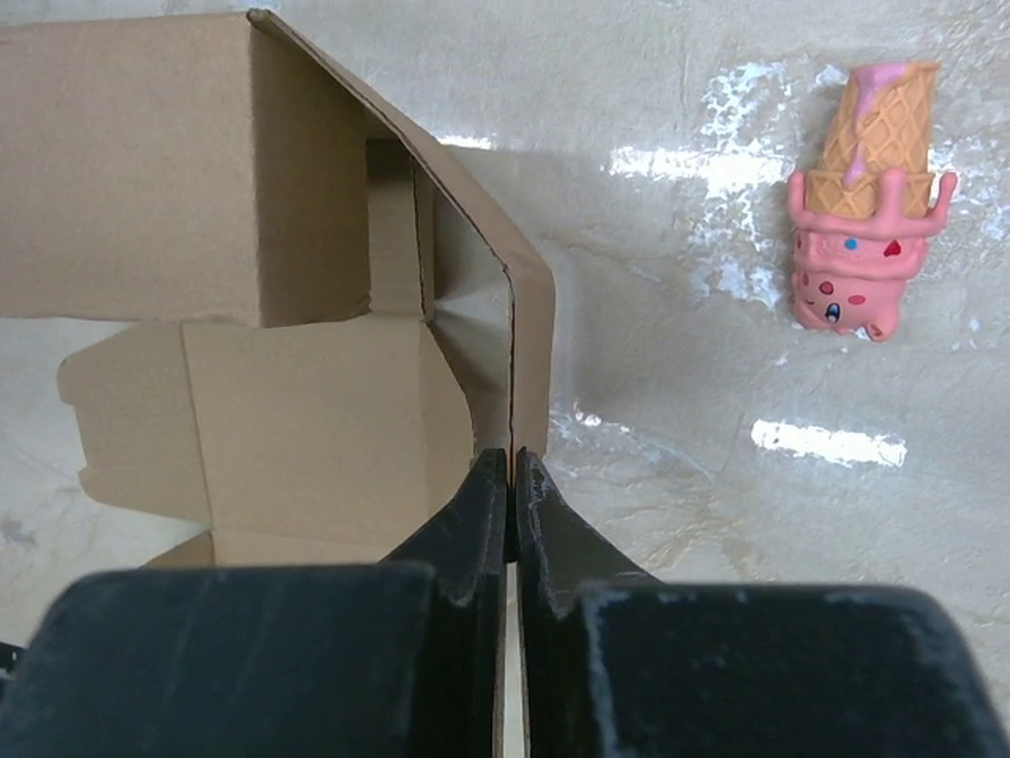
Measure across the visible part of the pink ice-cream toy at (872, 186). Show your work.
Real size ≈ 7.1 cm
Endpoints: (872, 67), (872, 338)
Size in the image = 338 − 67 = 271 px
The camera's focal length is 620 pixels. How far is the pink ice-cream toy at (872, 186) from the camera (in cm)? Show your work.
Distance from the camera = focal length × real size / size in the image = 620 × 7.1 / 271 = 16.2 cm
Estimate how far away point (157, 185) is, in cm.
12.0
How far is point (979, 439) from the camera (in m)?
0.198
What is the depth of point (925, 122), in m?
0.157
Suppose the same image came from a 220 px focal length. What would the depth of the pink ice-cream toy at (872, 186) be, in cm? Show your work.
Distance from the camera = focal length × real size / size in the image = 220 × 7.1 / 271 = 5.8 cm
